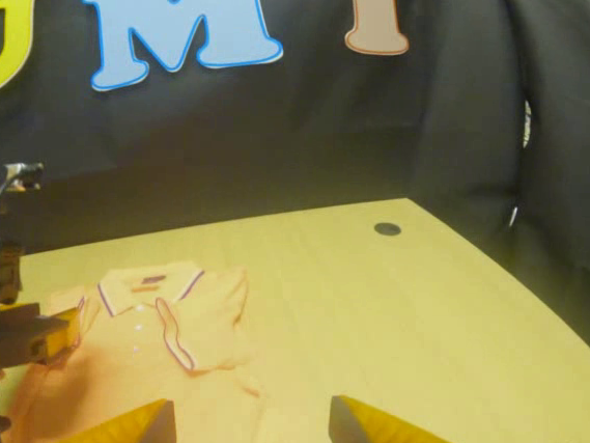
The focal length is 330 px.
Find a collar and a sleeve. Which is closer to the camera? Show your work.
Collar: pixel (132, 286), depth ~ 51.8 cm
Sleeve: pixel (201, 317), depth ~ 43.5 cm
Depths: 43.5 < 51.8
Answer: sleeve
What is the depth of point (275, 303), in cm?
47.2
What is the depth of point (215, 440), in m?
0.290
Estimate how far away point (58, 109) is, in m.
0.485
